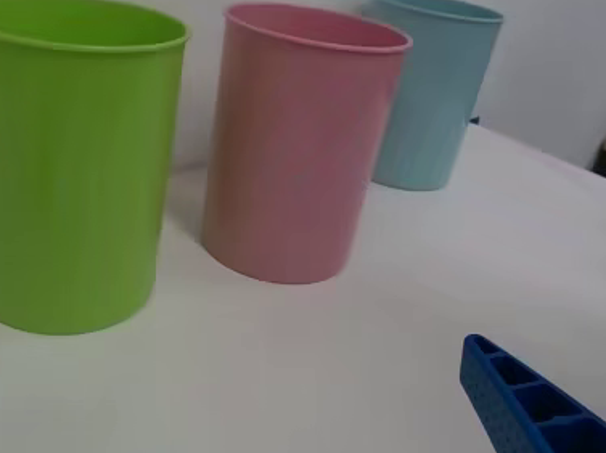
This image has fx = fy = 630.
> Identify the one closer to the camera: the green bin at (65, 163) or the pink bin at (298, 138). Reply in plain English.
Of the green bin at (65, 163) and the pink bin at (298, 138), the shallower in depth is the green bin.
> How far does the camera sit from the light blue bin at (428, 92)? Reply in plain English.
The light blue bin at (428, 92) sits 0.746 m from the camera.
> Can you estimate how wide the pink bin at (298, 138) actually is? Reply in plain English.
The real-world width of the pink bin at (298, 138) is close to 0.142 m.
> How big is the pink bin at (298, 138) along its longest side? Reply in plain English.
Tip to tip, the pink bin at (298, 138) measures about 0.266 m.
